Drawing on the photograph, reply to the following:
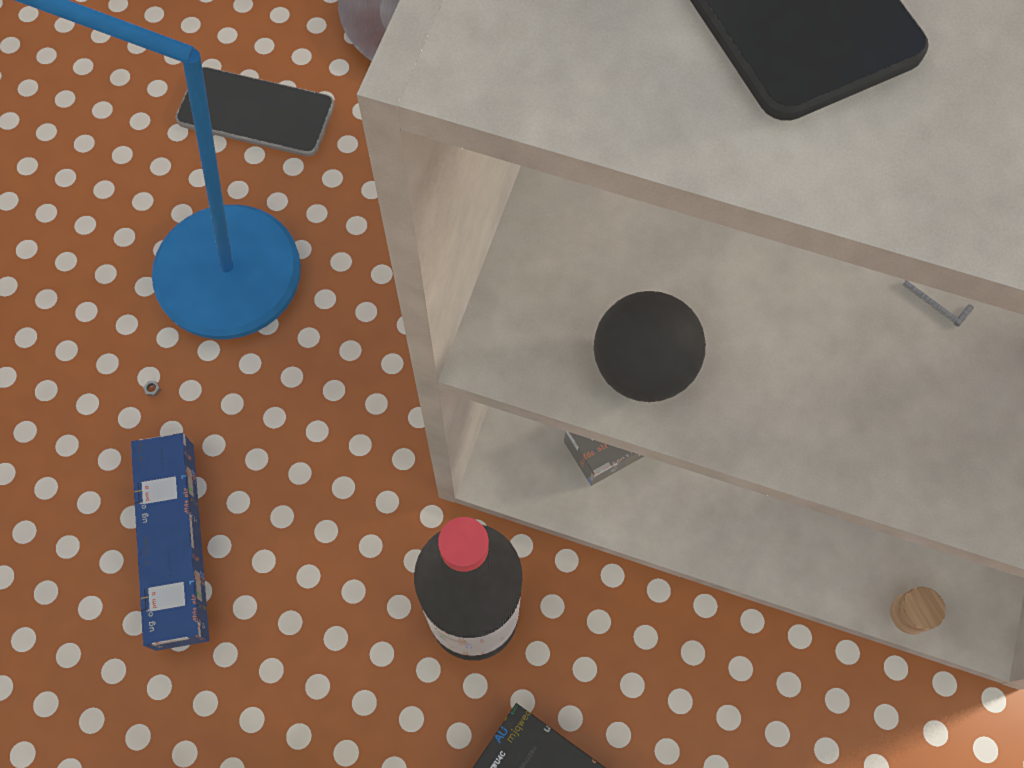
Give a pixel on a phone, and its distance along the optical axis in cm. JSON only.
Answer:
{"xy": [262, 112], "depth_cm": 109.3}

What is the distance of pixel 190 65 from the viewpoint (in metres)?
0.705

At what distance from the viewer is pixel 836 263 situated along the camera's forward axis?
70.7 cm

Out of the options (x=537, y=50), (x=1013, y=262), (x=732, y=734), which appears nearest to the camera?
(x=1013, y=262)

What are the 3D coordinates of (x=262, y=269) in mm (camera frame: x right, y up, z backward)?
(-236, 108, -1021)

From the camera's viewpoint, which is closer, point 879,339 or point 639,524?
point 879,339

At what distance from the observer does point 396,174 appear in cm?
44.8

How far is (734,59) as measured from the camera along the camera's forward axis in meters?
0.404

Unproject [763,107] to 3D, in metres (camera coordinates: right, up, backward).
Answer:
(0.093, 0.102, -0.399)

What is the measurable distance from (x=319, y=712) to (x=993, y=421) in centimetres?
57.1

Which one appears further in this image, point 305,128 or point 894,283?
point 305,128

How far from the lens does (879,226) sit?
386mm

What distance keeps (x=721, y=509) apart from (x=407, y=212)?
557 mm

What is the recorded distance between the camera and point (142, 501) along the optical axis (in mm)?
922

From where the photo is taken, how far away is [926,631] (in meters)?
0.914

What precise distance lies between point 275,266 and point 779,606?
1.812 ft

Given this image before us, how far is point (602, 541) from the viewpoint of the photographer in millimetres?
937

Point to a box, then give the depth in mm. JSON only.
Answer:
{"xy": [169, 543], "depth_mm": 910}

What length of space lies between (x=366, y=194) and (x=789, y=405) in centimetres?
54.8
